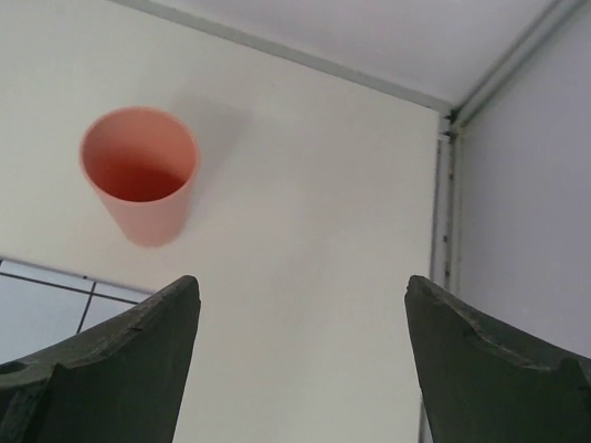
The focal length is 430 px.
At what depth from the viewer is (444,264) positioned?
21.52 inches

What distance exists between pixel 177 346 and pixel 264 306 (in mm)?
323

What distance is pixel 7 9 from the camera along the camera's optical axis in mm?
512

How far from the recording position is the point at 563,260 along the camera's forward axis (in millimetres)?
403

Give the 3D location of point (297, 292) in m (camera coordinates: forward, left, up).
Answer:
(0.456, -0.002, -0.075)

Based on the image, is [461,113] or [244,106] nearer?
[244,106]

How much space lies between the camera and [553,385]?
0.200 feet

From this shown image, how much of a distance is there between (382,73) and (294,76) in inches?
5.61

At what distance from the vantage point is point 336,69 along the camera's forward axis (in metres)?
0.623

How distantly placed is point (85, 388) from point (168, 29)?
0.572 metres

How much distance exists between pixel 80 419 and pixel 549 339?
434 mm

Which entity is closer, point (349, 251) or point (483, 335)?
point (483, 335)

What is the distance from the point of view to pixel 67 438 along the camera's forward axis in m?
0.066

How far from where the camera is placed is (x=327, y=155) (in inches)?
21.17

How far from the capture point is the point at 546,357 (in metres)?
0.078

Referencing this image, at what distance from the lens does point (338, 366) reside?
435 millimetres

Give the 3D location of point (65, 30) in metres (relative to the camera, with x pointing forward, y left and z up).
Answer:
(0.519, 0.271, 0.225)

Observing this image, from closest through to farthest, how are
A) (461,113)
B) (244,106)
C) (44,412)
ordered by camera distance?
1. (44,412)
2. (244,106)
3. (461,113)

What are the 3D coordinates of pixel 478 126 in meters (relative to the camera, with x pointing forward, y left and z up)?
(0.624, -0.268, 0.139)

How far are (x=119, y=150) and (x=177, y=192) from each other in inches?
3.31

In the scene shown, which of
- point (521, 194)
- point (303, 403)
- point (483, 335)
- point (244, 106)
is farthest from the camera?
point (244, 106)

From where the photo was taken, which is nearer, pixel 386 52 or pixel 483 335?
pixel 483 335

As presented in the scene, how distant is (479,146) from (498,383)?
59.1 centimetres
